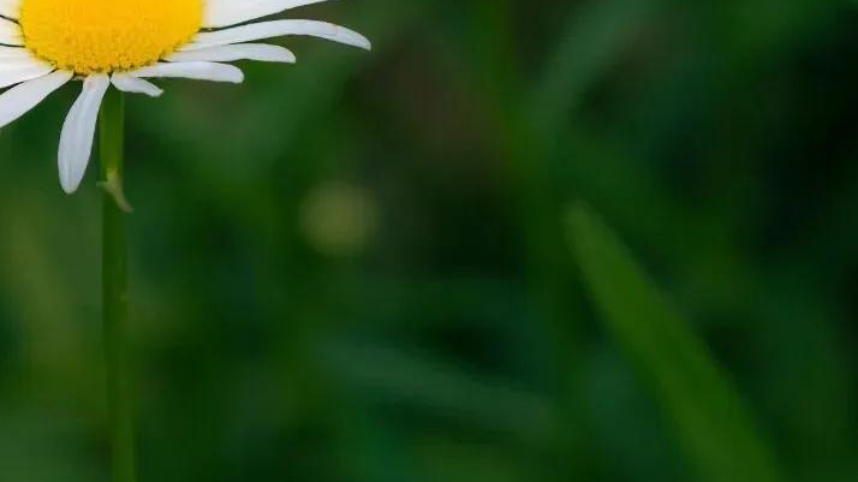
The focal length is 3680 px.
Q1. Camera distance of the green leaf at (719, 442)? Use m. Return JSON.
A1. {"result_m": 0.414}

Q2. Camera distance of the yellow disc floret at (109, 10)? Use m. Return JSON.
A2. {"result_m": 0.355}

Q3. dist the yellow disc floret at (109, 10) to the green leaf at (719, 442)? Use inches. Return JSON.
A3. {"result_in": 4.0}

